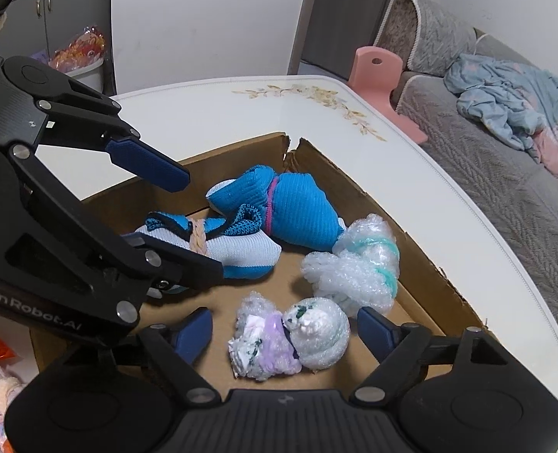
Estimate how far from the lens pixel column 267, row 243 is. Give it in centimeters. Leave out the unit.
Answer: 18
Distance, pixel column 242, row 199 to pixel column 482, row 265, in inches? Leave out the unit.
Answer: 10
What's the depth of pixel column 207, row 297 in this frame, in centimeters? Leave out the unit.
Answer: 18
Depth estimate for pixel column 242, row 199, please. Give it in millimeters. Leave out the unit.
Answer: 192
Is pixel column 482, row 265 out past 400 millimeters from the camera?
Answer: no
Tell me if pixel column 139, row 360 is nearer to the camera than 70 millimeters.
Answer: no
